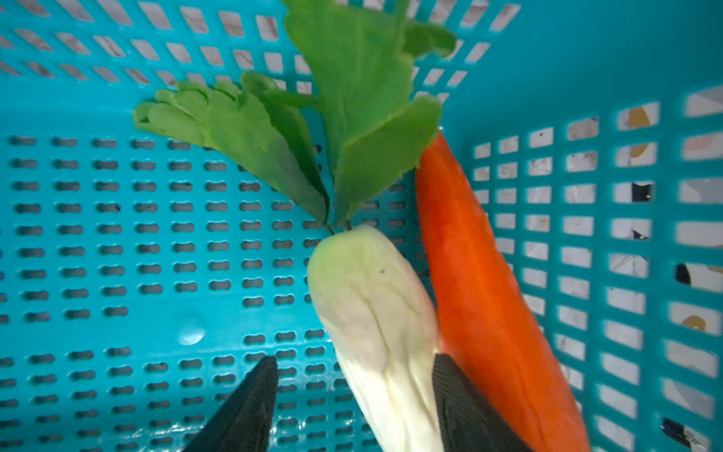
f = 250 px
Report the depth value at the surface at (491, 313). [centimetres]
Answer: 9.6 cm.
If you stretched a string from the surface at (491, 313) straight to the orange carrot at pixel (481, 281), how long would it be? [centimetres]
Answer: 1.1 cm.
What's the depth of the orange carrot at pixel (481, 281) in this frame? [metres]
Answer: 0.099 m.
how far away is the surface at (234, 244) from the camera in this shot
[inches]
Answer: 5.0 in.
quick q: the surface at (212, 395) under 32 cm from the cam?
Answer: Yes.
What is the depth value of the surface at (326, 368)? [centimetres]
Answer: 14.2 cm.
